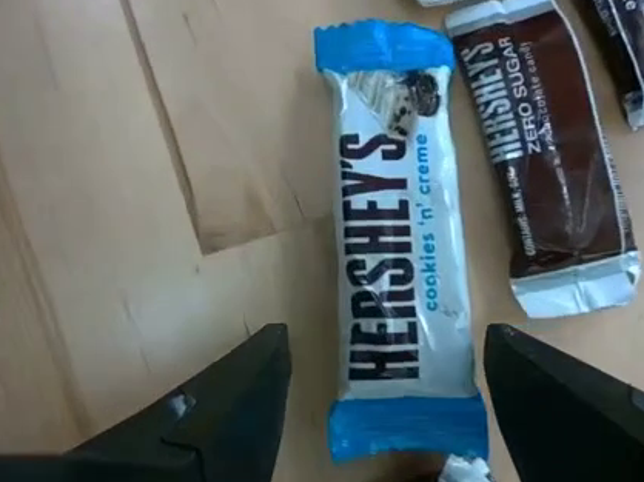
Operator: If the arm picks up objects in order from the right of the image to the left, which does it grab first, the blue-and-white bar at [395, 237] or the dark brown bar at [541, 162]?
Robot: The dark brown bar
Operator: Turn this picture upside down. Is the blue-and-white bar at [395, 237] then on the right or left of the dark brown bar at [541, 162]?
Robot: Right
